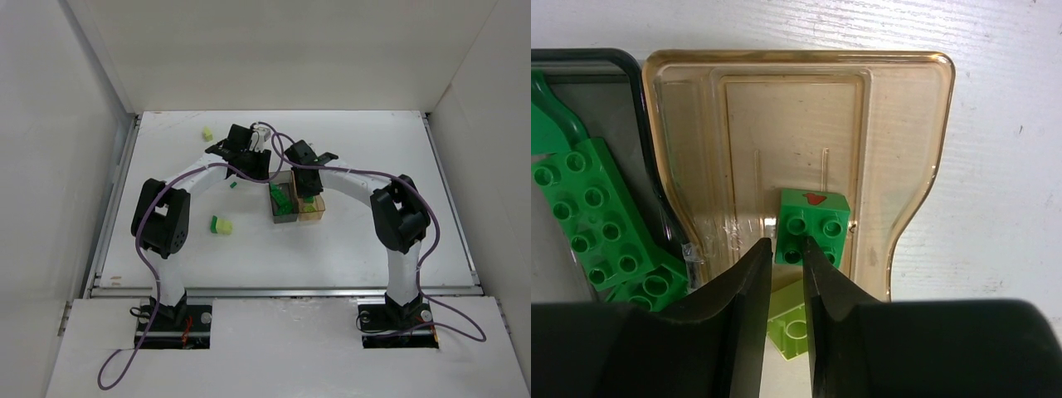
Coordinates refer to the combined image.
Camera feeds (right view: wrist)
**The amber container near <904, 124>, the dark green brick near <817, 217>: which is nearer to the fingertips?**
Of the amber container near <904, 124> and the dark green brick near <817, 217>, the one the claw is nearest to is the dark green brick.

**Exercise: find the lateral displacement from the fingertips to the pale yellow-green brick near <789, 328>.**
The TCP must translate sideways to align with the pale yellow-green brick near <789, 328>, by 0.1 cm right.

